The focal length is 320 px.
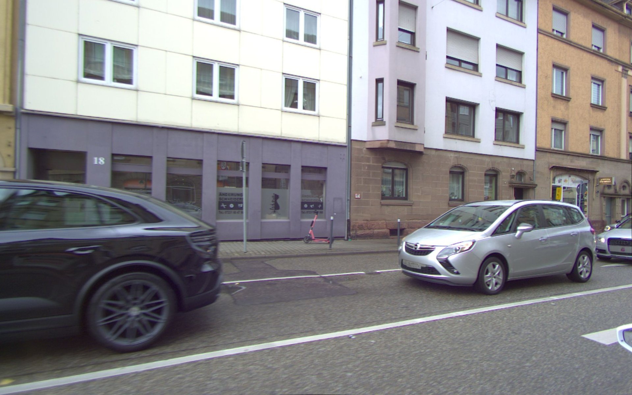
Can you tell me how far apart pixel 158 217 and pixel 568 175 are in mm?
24783

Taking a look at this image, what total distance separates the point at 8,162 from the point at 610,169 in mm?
31980

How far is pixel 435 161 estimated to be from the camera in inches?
617

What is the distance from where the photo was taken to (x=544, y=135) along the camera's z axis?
63.1 feet

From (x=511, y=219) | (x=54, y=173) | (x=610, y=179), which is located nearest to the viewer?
(x=511, y=219)

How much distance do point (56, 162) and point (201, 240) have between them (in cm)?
942

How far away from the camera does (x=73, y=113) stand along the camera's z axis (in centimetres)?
958

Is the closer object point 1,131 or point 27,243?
point 27,243

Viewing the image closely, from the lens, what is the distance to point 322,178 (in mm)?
13370

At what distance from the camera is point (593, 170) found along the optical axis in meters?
21.7

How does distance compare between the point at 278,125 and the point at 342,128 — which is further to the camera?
the point at 342,128

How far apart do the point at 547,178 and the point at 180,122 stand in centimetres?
2090

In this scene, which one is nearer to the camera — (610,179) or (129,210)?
(129,210)

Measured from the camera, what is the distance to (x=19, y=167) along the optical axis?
904 cm

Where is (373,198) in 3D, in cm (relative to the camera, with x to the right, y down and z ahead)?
(241, -7, 1418)

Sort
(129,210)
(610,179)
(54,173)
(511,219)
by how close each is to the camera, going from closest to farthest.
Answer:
(129,210) < (511,219) < (54,173) < (610,179)

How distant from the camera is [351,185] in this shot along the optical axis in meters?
13.7

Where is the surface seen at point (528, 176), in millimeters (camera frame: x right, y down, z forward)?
(12085, -1283, 18614)

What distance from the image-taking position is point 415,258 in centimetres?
580

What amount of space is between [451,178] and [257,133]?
1059 cm

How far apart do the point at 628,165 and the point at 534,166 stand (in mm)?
10848

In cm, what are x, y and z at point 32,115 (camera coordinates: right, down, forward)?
(-811, -231, 920)

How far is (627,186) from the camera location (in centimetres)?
2353
